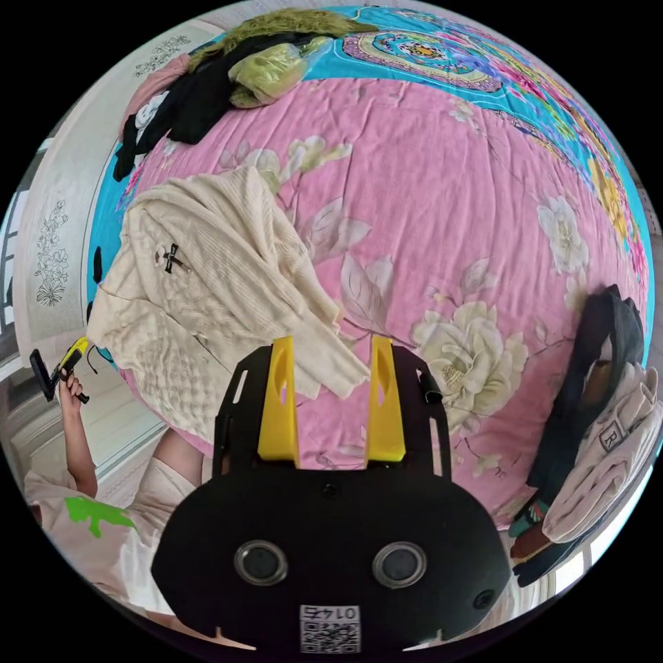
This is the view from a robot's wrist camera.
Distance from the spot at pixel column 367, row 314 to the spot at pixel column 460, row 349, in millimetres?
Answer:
roughly 110 millimetres
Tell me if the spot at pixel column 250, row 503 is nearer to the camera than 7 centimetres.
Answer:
yes
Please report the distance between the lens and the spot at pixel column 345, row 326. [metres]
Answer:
roughly 0.212 metres
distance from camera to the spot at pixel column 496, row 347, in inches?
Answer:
roughly 6.6 inches
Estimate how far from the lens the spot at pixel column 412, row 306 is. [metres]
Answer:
roughly 0.187 metres
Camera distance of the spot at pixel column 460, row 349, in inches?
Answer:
roughly 7.2 inches
